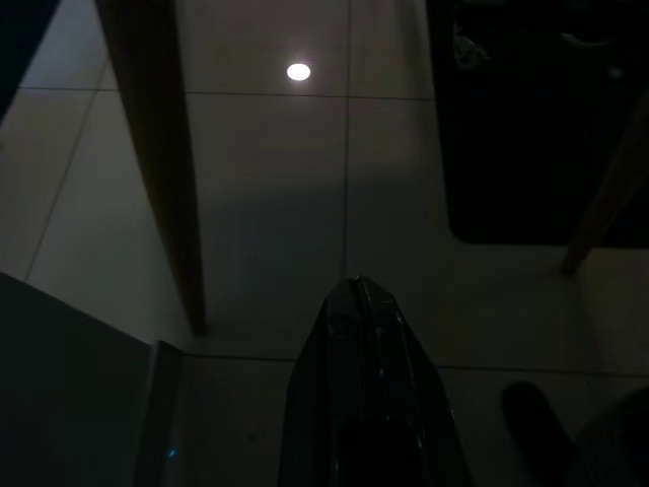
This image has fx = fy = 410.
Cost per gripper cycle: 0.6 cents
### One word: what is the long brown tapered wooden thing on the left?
Leg

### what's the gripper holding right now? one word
Nothing

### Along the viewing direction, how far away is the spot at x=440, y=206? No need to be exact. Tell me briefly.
Roughly 82 centimetres from the viewpoint.

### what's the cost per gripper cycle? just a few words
0.6 cents

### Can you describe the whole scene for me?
It's a dim view looking down at a floor of large pale tiles, with a dark gripper pointing in from the bottom edge. Wooden legs stand on the left and right, and a black mat or panel with rounded corners is at the upper right. A small bright white spot shows on the floor near the top.

